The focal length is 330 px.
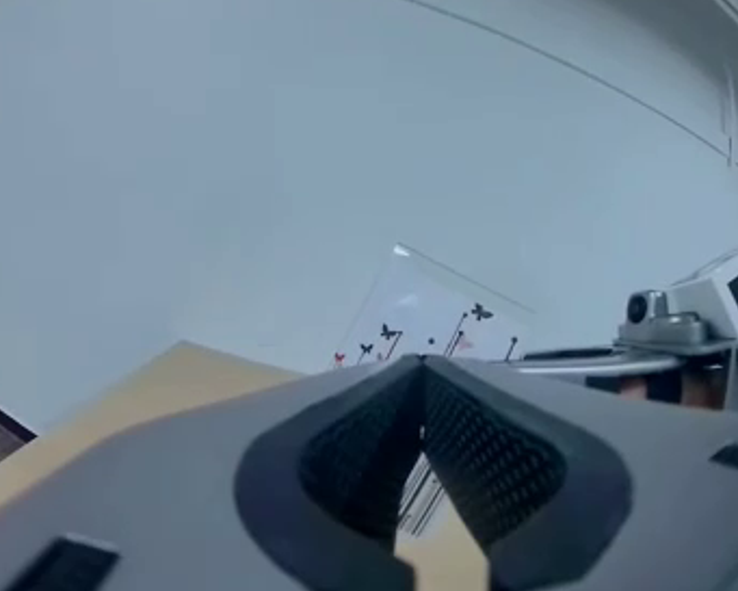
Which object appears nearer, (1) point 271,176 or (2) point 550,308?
(1) point 271,176

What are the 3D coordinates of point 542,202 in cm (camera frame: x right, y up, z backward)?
(60.8, 30.3, -101.4)

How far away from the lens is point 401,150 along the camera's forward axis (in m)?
0.947

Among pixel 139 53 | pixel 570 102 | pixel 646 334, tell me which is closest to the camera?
pixel 646 334

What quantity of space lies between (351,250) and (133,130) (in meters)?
0.825

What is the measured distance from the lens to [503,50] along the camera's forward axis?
892 mm

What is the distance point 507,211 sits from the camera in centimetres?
101.0

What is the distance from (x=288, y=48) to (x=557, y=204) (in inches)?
42.91

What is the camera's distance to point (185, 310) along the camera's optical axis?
3.298 feet

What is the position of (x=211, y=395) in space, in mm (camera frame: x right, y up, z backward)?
(-381, -254, -803)

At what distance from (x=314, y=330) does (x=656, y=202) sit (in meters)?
1.471

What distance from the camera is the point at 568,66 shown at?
0.917m

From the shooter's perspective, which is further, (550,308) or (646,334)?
(550,308)

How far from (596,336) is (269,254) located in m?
1.223

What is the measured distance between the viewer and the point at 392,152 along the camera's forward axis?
94.7 cm

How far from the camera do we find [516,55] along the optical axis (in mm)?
898

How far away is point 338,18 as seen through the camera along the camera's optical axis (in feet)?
2.750

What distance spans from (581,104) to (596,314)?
2.758 feet

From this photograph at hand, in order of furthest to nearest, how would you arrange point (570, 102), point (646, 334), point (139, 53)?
point (570, 102) > point (139, 53) > point (646, 334)

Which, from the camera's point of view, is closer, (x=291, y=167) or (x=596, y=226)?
(x=291, y=167)

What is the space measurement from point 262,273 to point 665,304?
979 millimetres

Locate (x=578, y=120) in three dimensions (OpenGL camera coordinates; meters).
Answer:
(0.809, 0.634, -0.964)

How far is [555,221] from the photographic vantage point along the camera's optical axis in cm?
103.2
